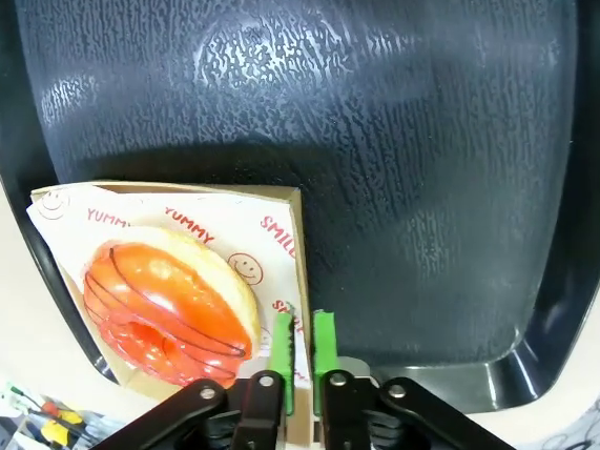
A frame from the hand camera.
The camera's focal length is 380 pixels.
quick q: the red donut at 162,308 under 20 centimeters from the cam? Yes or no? Yes.
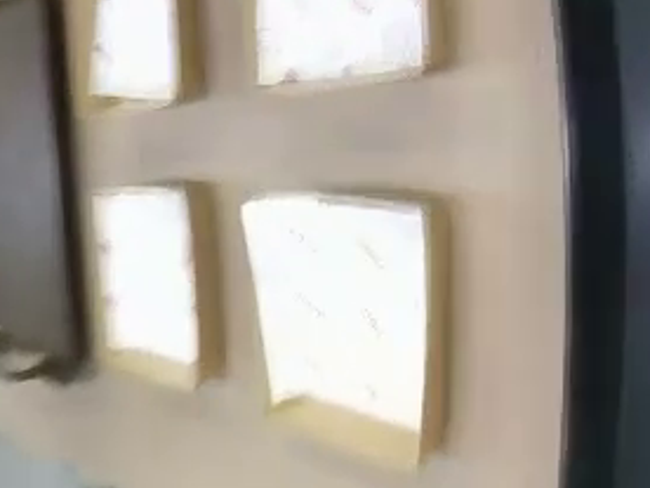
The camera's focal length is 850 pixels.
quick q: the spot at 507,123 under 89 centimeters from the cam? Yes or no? Yes.
